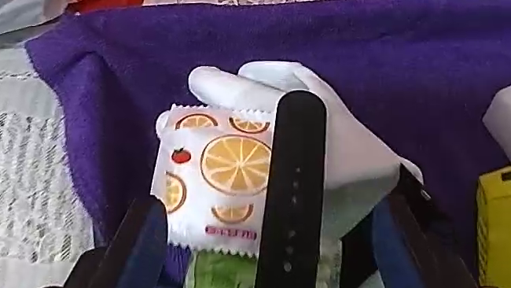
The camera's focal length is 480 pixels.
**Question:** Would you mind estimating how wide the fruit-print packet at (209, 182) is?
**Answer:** 0.043 m

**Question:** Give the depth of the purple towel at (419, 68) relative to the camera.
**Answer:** 0.277 m

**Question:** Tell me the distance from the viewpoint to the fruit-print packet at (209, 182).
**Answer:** 0.174 m

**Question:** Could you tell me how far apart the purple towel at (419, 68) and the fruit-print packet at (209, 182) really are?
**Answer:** 0.158 m

